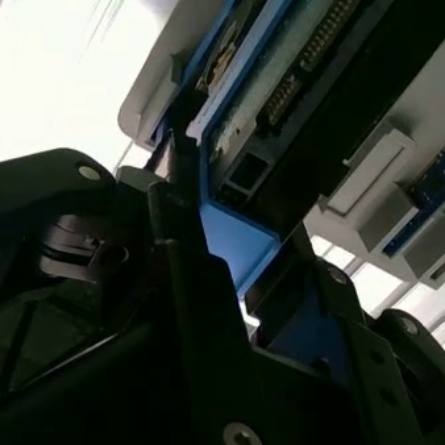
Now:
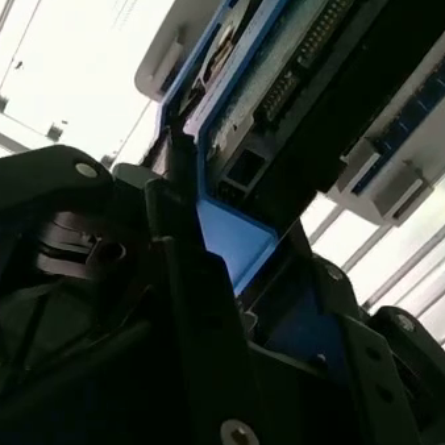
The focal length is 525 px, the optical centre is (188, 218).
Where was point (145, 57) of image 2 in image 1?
[133, 86]
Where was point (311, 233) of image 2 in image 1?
hidden
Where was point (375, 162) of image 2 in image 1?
[413, 218]
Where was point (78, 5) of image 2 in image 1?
[42, 26]
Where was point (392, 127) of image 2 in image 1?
[432, 172]
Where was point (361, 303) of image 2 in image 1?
hidden
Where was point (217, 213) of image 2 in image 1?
moved
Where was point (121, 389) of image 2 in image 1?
on the gripper
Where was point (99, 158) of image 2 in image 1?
hidden
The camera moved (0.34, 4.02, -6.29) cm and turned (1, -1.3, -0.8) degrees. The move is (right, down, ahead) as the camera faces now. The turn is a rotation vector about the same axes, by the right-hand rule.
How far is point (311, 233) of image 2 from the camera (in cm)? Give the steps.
Match in image 1: hidden, so can't triangulate
Depth ≈ 39.3 cm
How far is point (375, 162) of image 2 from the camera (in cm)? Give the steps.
Match in image 1: (413, 218)
Lens distortion: small
Without the rotation = (413, 218) rotated by (-1, 1.3, 0.8) degrees = (427, 230)
Disparity in y = 230 - 162 = 68 px
Pixels from centre = 230 - 218 = 12 px
Depth = (focal length · move down - pixels from centre · move ahead) / disparity = (525 · 4.02 - 12 · (-6.29)) / 68 = (2110.5 - (-75.48)) / 68 = 2185.98 / 68 = 32.1 cm
